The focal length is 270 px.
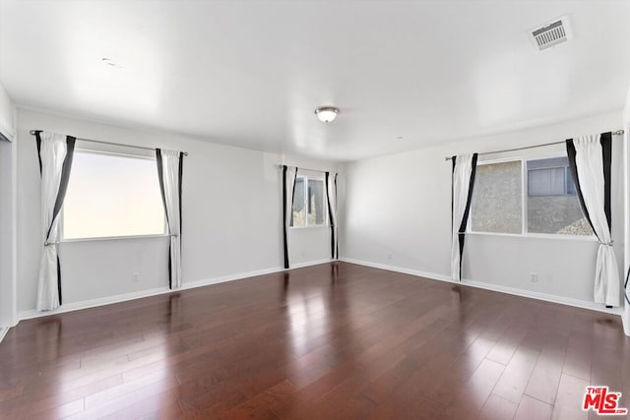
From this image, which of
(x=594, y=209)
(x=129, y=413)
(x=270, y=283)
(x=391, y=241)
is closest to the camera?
(x=129, y=413)

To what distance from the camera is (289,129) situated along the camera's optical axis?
13.3ft

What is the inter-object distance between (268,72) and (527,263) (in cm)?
449

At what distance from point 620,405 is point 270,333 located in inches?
108

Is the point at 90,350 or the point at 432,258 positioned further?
the point at 432,258

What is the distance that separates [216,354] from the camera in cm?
246

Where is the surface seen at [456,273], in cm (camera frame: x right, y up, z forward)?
(250, -113, 476)

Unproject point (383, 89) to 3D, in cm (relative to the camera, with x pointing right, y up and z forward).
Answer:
(69, 121, 270)

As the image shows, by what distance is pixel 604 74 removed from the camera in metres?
2.41

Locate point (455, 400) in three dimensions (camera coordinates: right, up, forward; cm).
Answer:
(96, -131, 185)

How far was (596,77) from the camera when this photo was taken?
2.47m

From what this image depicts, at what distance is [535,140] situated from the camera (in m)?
4.02

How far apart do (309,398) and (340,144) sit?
401 centimetres

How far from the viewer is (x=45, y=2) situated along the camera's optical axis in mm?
1551

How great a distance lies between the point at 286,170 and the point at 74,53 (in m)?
3.96

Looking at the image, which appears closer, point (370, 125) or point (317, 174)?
point (370, 125)

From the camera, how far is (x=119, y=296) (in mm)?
3855

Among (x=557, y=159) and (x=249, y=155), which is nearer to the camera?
(x=557, y=159)

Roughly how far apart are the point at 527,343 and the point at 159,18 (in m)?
4.05

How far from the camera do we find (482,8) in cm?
160

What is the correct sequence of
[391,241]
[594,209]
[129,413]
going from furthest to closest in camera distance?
[391,241] → [594,209] → [129,413]

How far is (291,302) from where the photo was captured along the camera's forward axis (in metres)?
3.83

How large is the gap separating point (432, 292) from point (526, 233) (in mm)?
1680
